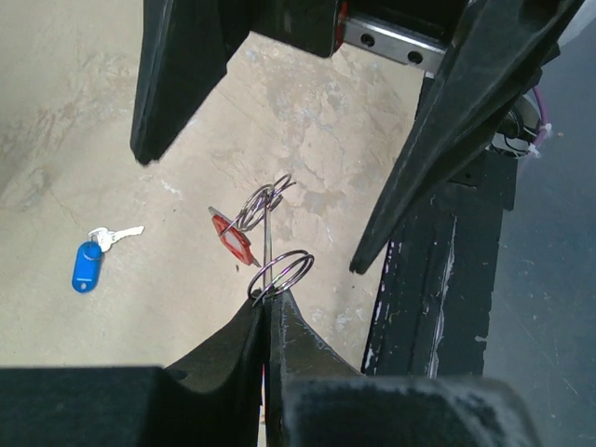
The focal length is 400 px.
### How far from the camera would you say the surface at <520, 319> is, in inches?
Somewhere near 15.8 in.

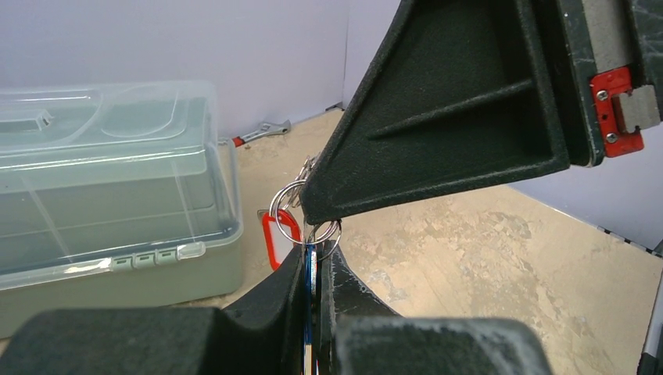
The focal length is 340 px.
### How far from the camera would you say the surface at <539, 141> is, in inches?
Somewhere near 3.5 in.

